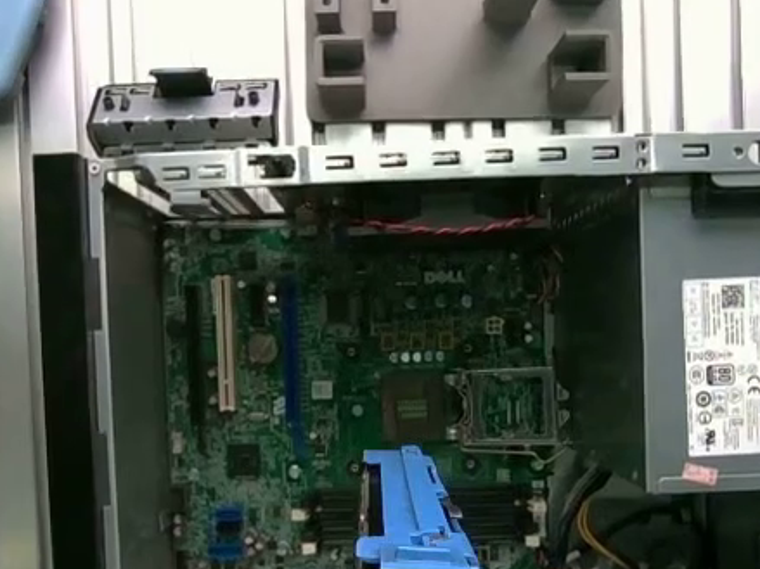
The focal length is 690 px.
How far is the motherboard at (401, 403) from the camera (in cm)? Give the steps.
Actual span: about 24.3 cm
Edges: (170, 410), (556, 399)
Apparent span = sqrt((556 - 170)^2 + (410 - 399)^2) = 386 px
Distance = focal length * actual span / apparent span = 690 * 24.3 / 386 = 43.4 cm
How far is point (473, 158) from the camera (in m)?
0.280
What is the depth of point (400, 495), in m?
0.202
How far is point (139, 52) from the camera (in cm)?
45.0
